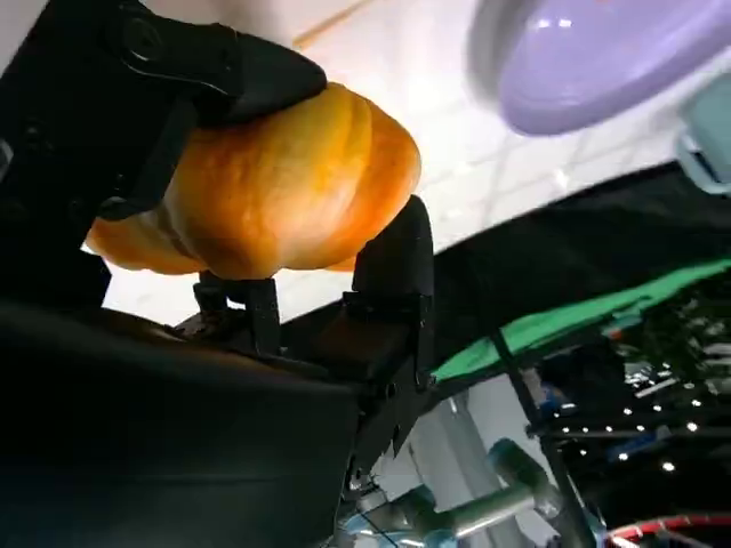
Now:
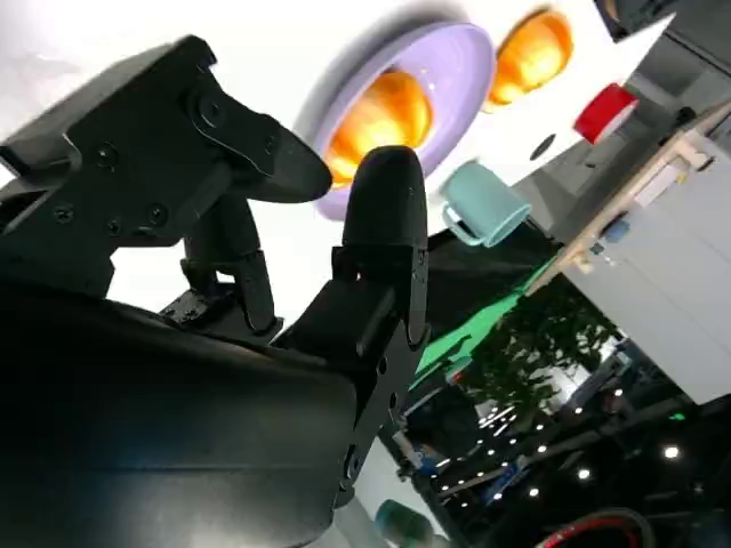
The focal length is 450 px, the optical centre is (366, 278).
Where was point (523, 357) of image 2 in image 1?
[701, 327]
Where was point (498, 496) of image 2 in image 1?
[624, 456]
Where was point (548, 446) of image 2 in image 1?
[701, 427]
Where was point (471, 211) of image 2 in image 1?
[722, 147]
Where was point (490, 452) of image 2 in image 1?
[627, 411]
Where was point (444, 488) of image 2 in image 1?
[565, 429]
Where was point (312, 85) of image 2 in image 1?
out of view
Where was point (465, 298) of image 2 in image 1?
[656, 253]
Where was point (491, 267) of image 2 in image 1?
[705, 220]
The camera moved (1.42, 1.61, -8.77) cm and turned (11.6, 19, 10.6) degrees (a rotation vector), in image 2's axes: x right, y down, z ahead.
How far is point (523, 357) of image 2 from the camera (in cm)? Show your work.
Match in image 1: (701, 327)
Lens distortion: small
Corrected for the turn = (701, 327) rotated by (-11.6, -19, -10.6) degrees = (526, 364)
Shift in y = 364 − 357 = 7 px, too small to triangulate
Depth by eye ≈ 425.4 cm
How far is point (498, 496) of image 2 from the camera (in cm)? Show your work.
Match in image 1: (624, 456)
Lens distortion: small
Corrected for the turn = (624, 456) rotated by (-11.6, -19, -10.6) degrees = (500, 501)
Shift in y = 501 − 496 = 5 px, too small to triangulate
Depth by eye ≈ 541.9 cm
